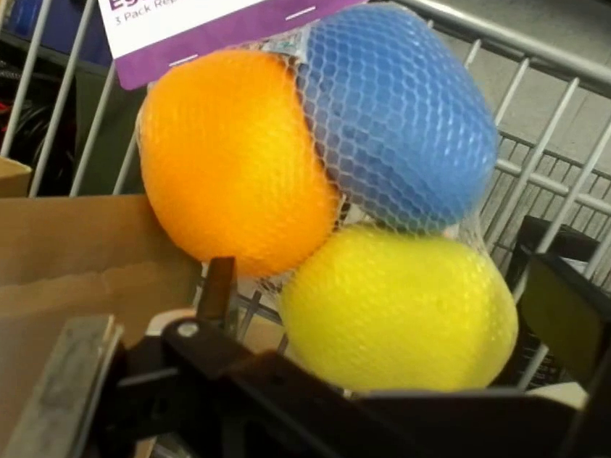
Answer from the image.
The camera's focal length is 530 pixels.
Question: how far away is point (239, 441) from the camera in this shot
Answer in centimeters. A rough figure will do. Number only.
Answer: 10

Question: how far away is point (159, 219) from the camera in this shot
Answer in centimeters. A rough figure will do. Number only.
Answer: 20

Question: how far away is point (2, 103) from the camera in this shot
Answer in centimeters. A rough figure will do. Number only.
Answer: 40

Question: how far away is point (335, 77) from the camera in this shot
Answer in centimeters. A rough figure will do. Number only.
Answer: 17

Question: how far away is point (341, 216) from the camera in this shot
Answer in centimeters. A rough figure will do. Number only.
Answer: 19

Question: how far away is point (575, 20) from the camera in this shot
Answer in centimeters. A rough figure will do. Number only.
Answer: 84

